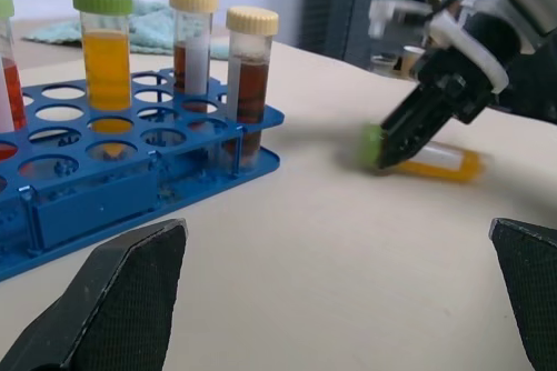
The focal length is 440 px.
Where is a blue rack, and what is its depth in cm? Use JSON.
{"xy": [75, 186], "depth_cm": 22.9}
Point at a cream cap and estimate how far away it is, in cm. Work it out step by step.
Location: (256, 21)
Endpoints: (227, 18), (278, 23)
Size in the image = sqrt((278 - 227)**2 + (23 - 18)**2) = 51 px
Actual size ~ 3.3 cm
Distance = focal length * actual size / size in the image = 440 * 3.3 / 51 = 28.5 cm
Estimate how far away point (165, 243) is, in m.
0.09
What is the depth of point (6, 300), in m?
0.20
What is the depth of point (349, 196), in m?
0.33
